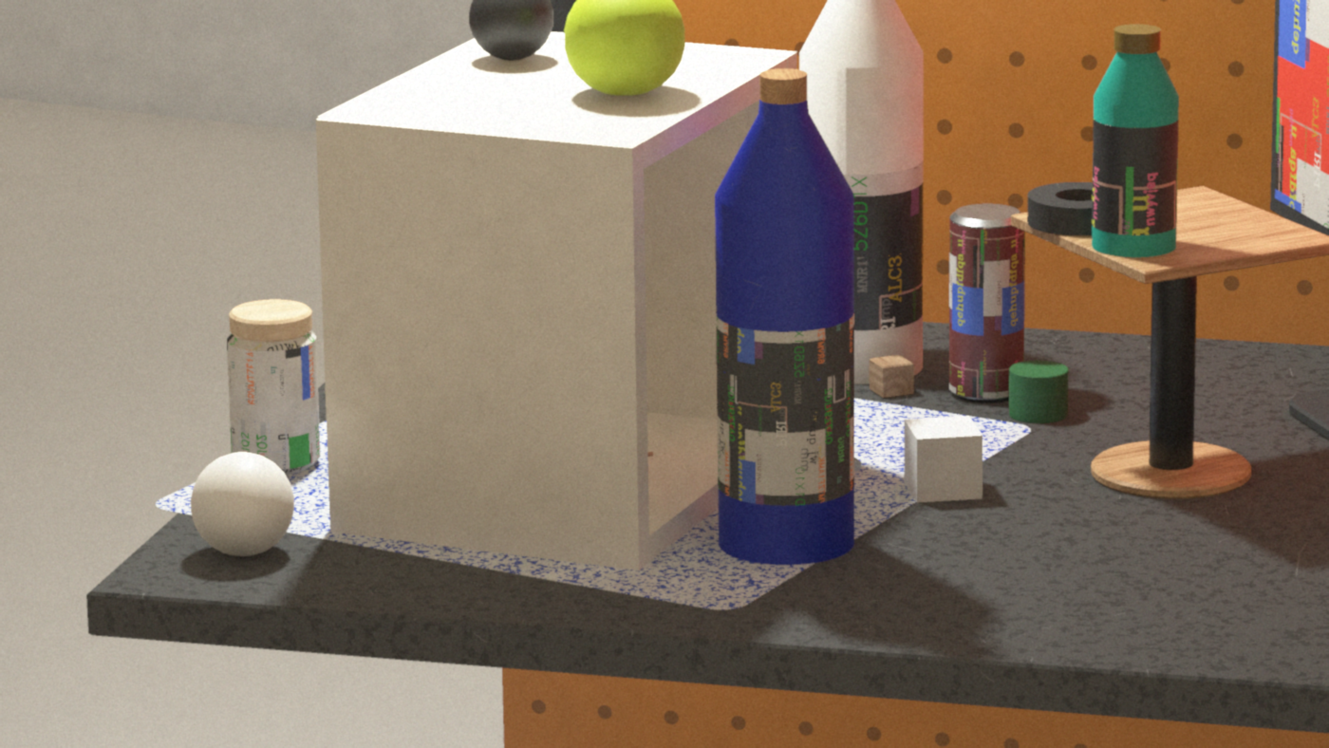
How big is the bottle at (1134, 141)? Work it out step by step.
True size: about 15.1 cm
Edges: (1133, 257), (1137, 24)
Size in pixels = sqrt((1137 - 1133)^2 + (257 - 24)^2) = 233 px
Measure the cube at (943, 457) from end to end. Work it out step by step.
True size: about 5.6 cm
Edges: (943, 418), (943, 500)
Size in pixels = 500 - 418 = 82 px
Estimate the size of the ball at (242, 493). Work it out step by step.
True size: about 6.6 cm
Edges: (242, 453), (242, 555)
Size in pixels = 555 - 453 = 102 px
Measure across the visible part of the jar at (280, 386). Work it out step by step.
True size: about 5.9 cm
Edges: (229, 388), (317, 385)
Size in pixels = sqrt((317 - 229)^2 + (388 - 385)^2) = 88 px
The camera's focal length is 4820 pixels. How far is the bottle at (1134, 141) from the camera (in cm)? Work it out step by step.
Distance from the camera = focal length * true size / size in pixels = 4820 * 15.1 / 233 = 312.4 cm
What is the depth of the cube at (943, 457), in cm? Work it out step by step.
Distance from the camera = focal length * true size / size in pixels = 4820 * 5.6 / 82 = 329.2 cm
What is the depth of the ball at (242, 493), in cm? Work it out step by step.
Distance from the camera = focal length * true size / size in pixels = 4820 * 6.6 / 102 = 311.9 cm
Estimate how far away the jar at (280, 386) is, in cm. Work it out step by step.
Distance from the camera = focal length * true size / size in pixels = 4820 * 5.9 / 88 = 323.2 cm
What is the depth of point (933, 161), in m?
3.795
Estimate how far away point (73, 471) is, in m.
5.286
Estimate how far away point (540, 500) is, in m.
3.086
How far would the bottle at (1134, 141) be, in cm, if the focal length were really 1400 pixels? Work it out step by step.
Distance from the camera = focal length * true size / size in pixels = 1400 * 15.1 / 233 = 90.7 cm
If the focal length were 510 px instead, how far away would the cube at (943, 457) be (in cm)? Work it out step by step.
Distance from the camera = focal length * true size / size in pixels = 510 * 5.6 / 82 = 34.8 cm
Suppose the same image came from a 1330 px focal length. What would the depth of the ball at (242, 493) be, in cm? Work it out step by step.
Distance from the camera = focal length * true size / size in pixels = 1330 * 6.6 / 102 = 86.1 cm
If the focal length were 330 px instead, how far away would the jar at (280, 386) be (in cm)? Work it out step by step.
Distance from the camera = focal length * true size / size in pixels = 330 * 5.9 / 88 = 22.1 cm
